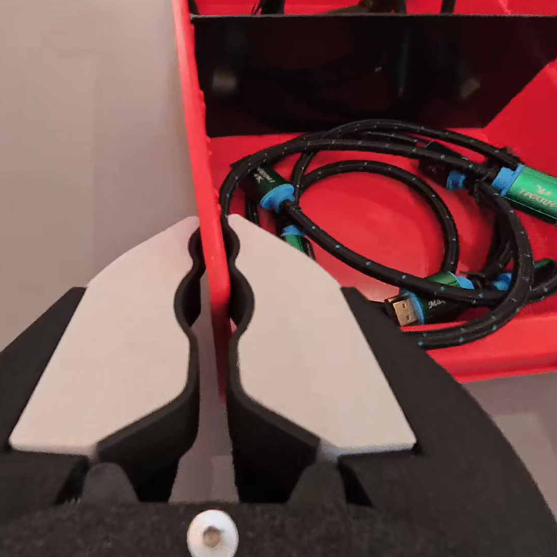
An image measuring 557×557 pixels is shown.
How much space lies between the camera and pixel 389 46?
0.202 meters

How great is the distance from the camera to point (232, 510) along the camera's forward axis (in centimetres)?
5.4

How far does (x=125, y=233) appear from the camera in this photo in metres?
0.203

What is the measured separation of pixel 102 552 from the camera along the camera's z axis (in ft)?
0.155

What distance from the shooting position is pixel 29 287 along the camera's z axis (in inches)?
7.11

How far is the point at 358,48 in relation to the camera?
20.0 centimetres

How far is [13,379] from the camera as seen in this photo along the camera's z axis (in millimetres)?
68

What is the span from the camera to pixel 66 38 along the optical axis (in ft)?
0.819

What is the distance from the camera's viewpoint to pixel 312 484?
61 mm
